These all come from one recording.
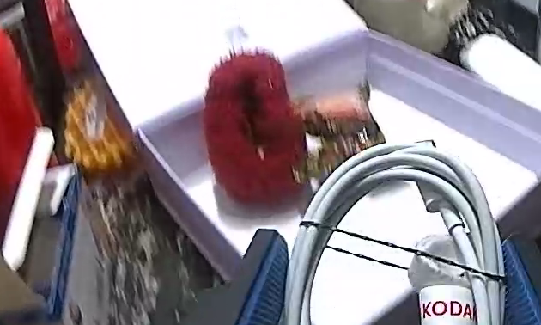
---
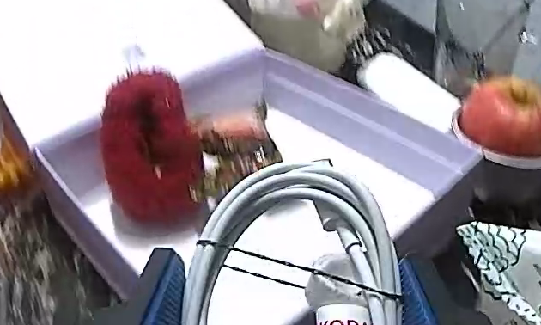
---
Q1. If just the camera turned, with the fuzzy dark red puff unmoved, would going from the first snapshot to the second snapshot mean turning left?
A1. no

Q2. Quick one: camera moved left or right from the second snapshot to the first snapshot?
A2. left

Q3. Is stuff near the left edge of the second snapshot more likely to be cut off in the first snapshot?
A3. no

